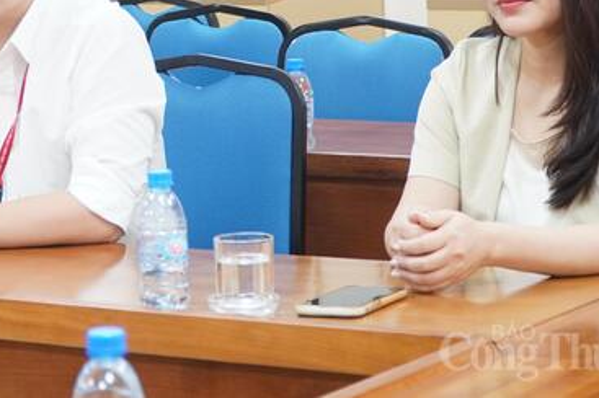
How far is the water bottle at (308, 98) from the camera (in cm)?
380.4
